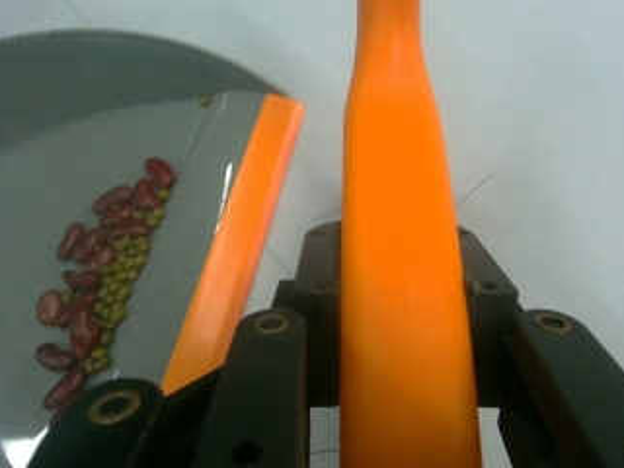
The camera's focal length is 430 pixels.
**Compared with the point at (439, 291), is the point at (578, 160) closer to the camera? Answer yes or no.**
no

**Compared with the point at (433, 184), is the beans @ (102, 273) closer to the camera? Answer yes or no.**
no

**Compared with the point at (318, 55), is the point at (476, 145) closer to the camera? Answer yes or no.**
yes

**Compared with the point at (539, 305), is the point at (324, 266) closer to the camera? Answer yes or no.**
yes

